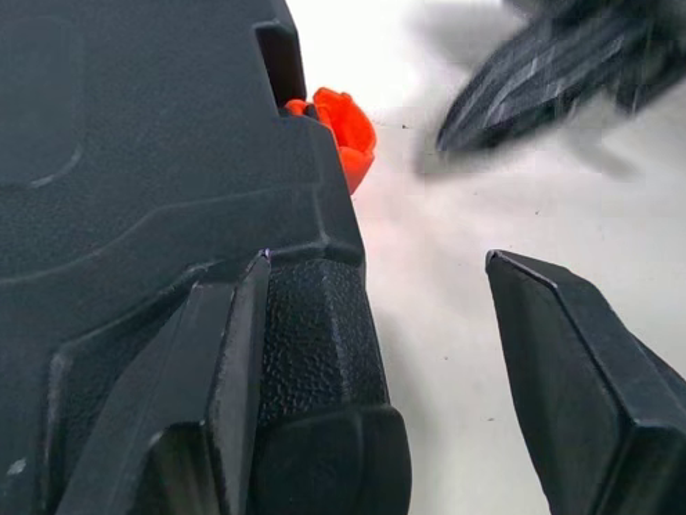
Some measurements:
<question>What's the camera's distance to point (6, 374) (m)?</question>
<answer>~0.087 m</answer>
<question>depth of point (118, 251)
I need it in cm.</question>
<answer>~10.4 cm</answer>
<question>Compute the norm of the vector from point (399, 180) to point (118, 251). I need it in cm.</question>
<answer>~10.1 cm</answer>
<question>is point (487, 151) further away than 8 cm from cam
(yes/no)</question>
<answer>yes</answer>
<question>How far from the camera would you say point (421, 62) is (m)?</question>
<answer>~0.215 m</answer>
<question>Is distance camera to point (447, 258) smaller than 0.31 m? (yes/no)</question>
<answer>yes</answer>
